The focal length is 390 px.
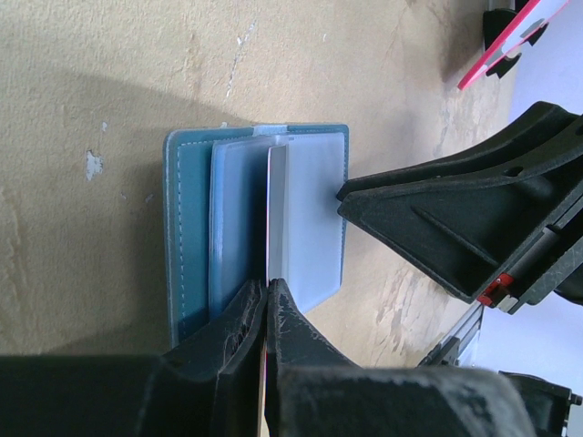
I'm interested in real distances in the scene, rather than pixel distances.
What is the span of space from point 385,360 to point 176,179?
31.9cm

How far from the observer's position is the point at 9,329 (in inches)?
4.26

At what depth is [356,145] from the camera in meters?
0.253

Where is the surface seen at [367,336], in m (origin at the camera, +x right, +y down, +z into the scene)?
(0.063, 0.098, 0.324)

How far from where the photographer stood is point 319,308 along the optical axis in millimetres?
248

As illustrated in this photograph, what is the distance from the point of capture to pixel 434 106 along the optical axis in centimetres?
35.9

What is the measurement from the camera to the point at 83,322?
125 millimetres

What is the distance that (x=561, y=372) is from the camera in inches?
26.22

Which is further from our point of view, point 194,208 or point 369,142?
point 369,142

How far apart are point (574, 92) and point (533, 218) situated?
0.592 m

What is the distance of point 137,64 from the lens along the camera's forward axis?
126mm

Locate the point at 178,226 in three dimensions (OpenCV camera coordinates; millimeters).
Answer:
(-34, 2, 119)

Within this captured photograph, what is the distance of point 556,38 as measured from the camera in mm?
632

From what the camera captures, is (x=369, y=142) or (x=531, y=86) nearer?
(x=369, y=142)

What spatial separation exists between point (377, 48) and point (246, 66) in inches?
4.91

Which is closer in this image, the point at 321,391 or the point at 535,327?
the point at 321,391

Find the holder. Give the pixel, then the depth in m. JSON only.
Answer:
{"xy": [187, 227], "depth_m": 0.121}

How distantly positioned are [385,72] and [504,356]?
0.663 meters

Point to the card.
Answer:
(278, 209)
